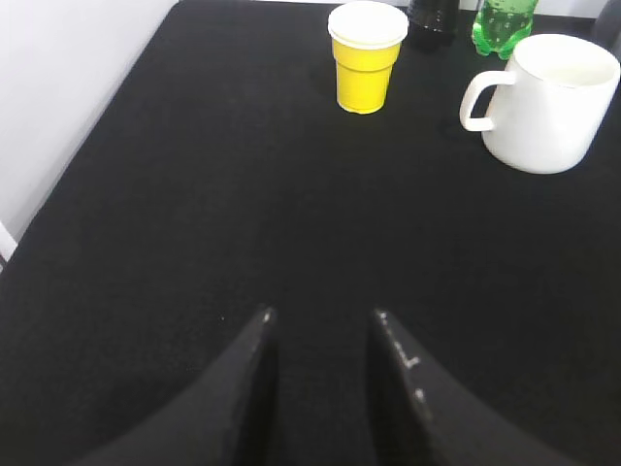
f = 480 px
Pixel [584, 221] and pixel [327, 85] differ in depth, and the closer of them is pixel [584, 221].
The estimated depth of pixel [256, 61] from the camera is 20.9 inches.
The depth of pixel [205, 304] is 12.7 inches.
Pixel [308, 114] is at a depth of 18.4 inches.
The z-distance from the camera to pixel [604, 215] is 14.9 inches.
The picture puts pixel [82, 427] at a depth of 10.6 inches.
